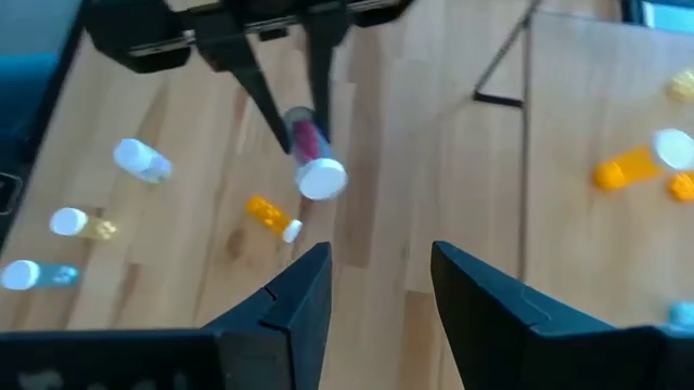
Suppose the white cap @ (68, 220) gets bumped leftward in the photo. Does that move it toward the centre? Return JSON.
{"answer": "no"}

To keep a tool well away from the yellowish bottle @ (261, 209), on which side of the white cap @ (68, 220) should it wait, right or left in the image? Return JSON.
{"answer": "left"}

